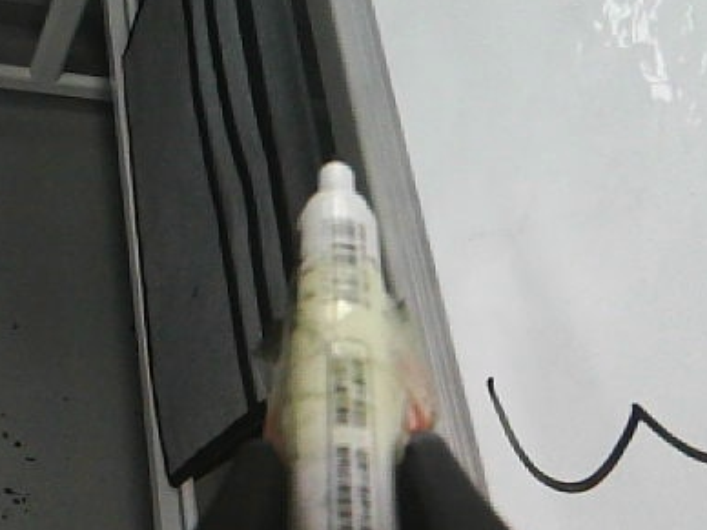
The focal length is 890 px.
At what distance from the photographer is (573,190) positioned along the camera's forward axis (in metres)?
0.331

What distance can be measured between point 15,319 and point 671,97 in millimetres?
962

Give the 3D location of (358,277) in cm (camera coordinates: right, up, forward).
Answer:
(0.1, -0.2, 13.6)

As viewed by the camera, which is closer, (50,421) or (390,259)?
(390,259)

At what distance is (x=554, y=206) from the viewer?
0.332m

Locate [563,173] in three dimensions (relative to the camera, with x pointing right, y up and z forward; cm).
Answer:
(7.8, 3.4, 33.4)

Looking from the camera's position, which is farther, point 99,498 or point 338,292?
point 99,498

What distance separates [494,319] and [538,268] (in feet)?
0.081

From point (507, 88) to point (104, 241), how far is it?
0.942 metres

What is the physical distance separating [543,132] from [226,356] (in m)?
0.291

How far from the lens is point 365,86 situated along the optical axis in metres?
0.382

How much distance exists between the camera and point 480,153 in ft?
1.154

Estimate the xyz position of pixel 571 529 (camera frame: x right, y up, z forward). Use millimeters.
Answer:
(73, -88, 300)

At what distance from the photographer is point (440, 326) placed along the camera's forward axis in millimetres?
341

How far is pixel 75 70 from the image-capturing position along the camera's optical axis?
1.201 meters

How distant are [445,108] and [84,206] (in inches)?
37.02

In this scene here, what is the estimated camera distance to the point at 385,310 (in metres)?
0.134

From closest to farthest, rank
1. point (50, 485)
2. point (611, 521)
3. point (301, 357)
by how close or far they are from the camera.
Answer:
1. point (301, 357)
2. point (611, 521)
3. point (50, 485)

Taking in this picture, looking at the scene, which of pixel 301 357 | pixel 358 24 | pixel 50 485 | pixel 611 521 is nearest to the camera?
pixel 301 357

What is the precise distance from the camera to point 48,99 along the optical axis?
1.250m

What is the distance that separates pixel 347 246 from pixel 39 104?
47.33 inches

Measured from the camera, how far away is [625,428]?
300mm
